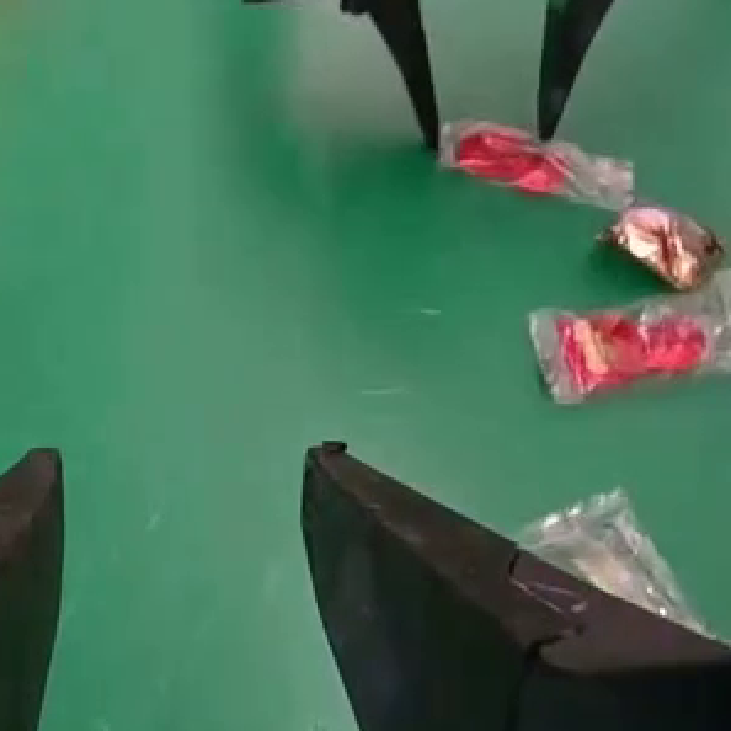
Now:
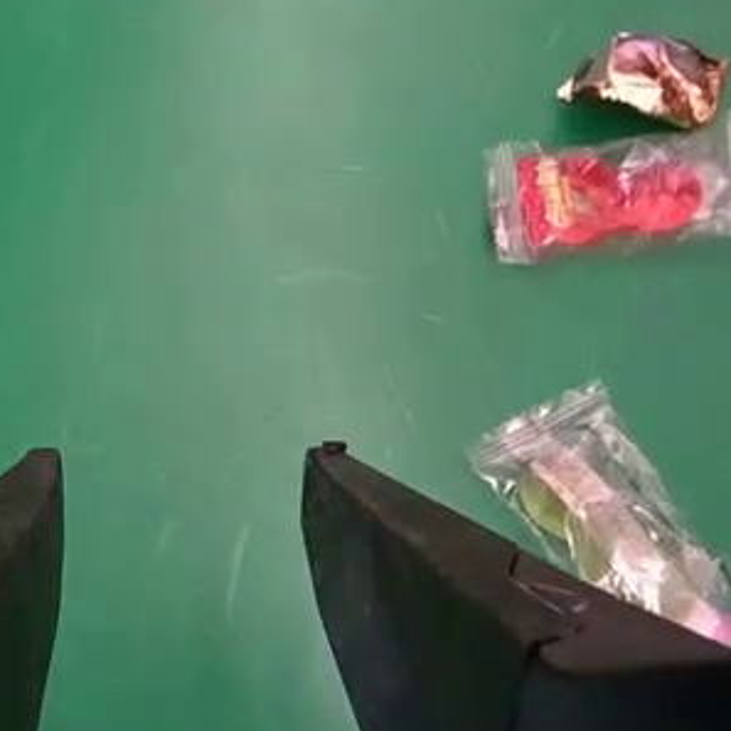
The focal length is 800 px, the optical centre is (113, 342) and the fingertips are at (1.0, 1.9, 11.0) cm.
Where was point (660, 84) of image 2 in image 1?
[664, 243]
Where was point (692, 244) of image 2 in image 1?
[704, 382]
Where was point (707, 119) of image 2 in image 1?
[700, 281]
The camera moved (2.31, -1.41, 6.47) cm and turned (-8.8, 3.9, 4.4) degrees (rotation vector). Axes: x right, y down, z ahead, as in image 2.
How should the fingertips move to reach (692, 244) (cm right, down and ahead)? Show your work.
Same point in image 1: (704, 382)
Lens distortion: small
With the camera's turn undone = (704, 382) rotated by (8.8, -3.9, -4.4) degrees = (625, 218)
Disparity in x = 625 − 692 = -67 px
Pixels from centre = 625 − 113 = 512 px
Depth = (focal length × move right − pixels from centre × move ahead) ÷ disparity = (800 × 2.31 − 512 × 6.47) ÷ (-67) = (1848 − 3312.64) ÷ (-67) = -1464.64 ÷ (-67) = 21.9 cm
Right of the camera ≈ 16.1 cm
Down from the camera ≈ -2.7 cm
Offset = (right, down, depth) − fingertips = (16.1, -2.7, 21.9) − (1.0, 1.9, 11.0) = (15.1, -4.6, 10.9) cm
Between the fingers? no
